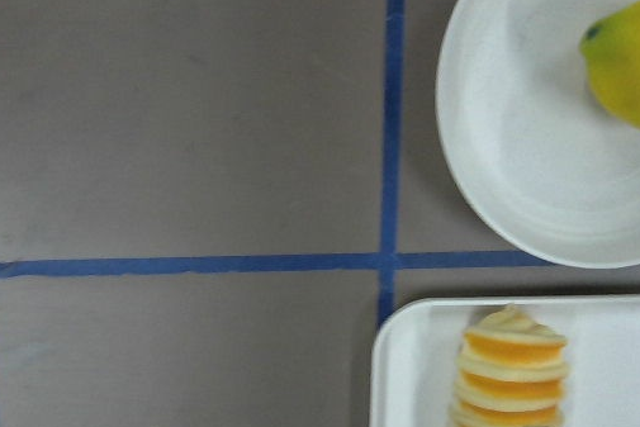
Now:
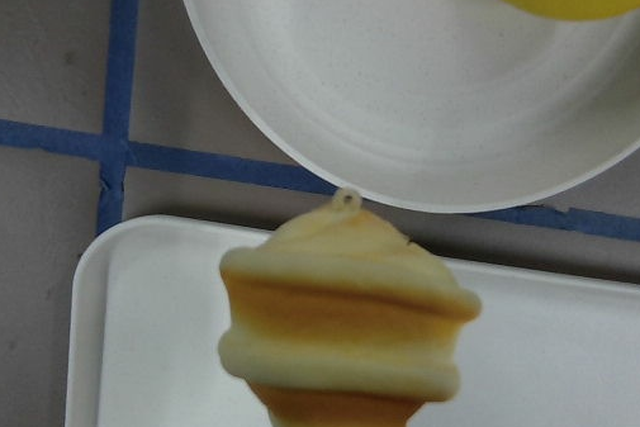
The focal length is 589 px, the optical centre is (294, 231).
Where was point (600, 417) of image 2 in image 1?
out of view
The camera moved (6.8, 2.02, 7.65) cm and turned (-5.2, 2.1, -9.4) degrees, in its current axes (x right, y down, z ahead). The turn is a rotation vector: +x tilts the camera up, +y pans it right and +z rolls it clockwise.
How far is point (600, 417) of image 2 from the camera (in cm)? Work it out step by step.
Match in image 1: out of view, so can't triangulate
Depth by eye ≈ 27.5 cm
